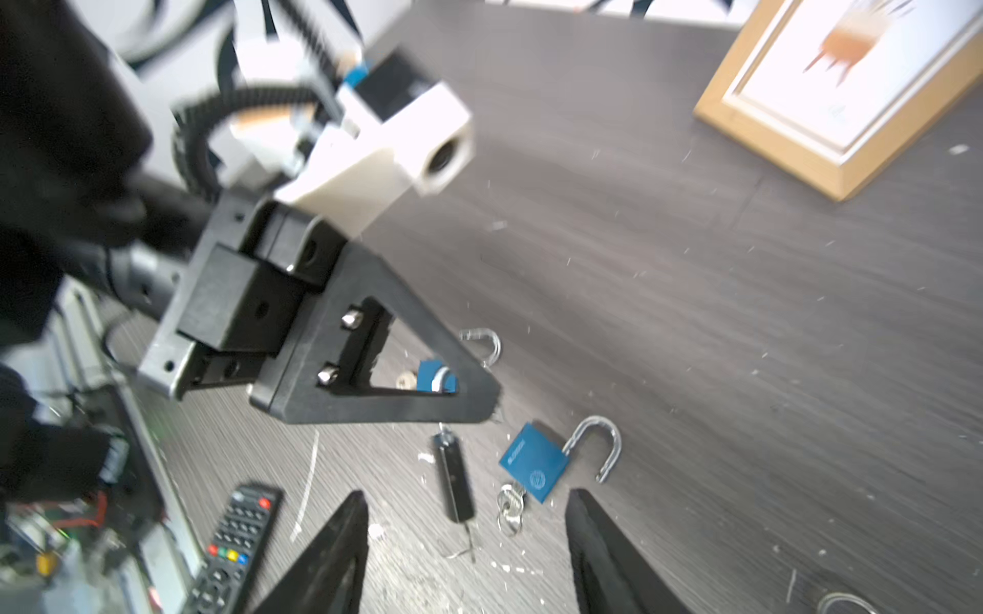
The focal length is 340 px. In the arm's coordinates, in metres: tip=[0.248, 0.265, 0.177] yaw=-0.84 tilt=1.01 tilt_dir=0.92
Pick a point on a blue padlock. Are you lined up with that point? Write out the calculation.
Blue padlock: at (531, 468)
Going straight down, the gripper lands at: (538, 512)
Error right in the picture ≈ 0.001 m
Error up in the picture ≈ 0.025 m
Picture right, in the arm's axes = (cos(yaw), sin(yaw)) = (cos(-0.84), sin(-0.84)) = (0.667, -0.745)
Picture up, in the arm's axes = (-sin(yaw), cos(yaw)) = (0.745, 0.667)
Move = error right × picture right + error up × picture up = 0.001 × (0.667, -0.745) + 0.025 × (0.745, 0.667) = (0.019, 0.016) m
New position = tip + move = (0.248, 0.265) + (0.019, 0.016) = (0.267, 0.281) m
Length of the move = √(0.019² + 0.016²) = 0.025 m
Lined up (within 0.02 m)? 0.025 ≥ 0.02, so no
